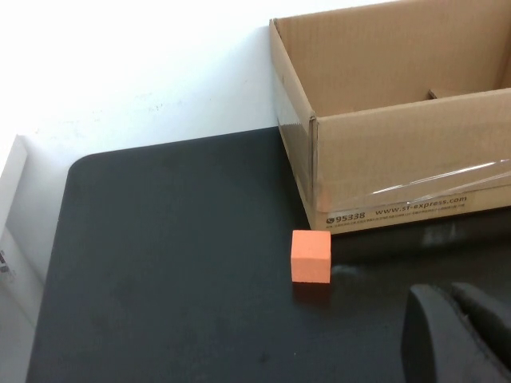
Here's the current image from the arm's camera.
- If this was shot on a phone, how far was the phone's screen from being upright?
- 41°.
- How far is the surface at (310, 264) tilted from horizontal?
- 86°.
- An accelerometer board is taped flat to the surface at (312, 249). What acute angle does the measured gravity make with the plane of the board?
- 87°.
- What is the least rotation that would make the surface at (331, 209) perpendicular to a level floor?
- 6°.
